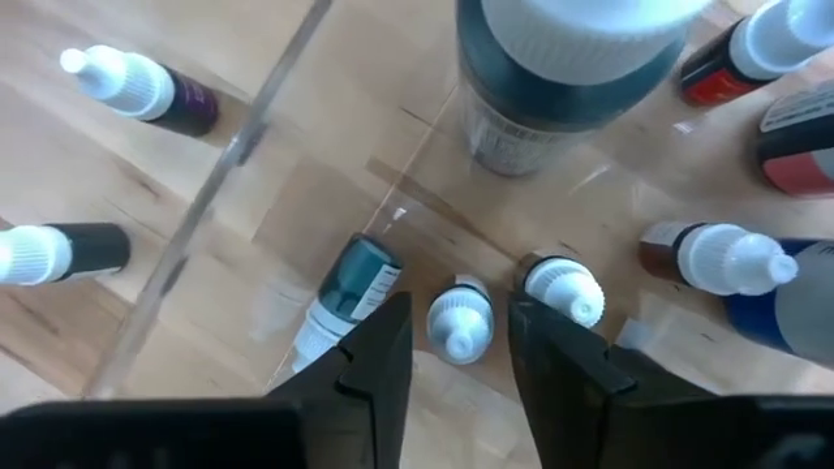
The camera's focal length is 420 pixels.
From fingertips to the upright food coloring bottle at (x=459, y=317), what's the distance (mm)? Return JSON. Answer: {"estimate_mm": 9}
